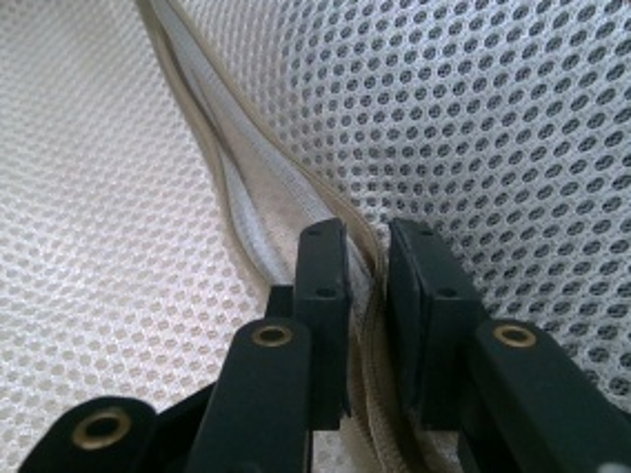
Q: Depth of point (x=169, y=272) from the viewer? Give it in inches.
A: About 4.5 inches from the camera.
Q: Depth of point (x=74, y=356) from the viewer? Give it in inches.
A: About 4.1 inches from the camera.
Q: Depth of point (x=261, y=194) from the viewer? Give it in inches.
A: About 4.7 inches from the camera.
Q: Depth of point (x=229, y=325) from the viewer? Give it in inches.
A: About 4.1 inches from the camera.
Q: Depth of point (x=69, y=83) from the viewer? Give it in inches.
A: About 6.2 inches from the camera.
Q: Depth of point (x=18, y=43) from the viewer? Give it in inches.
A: About 6.5 inches from the camera.
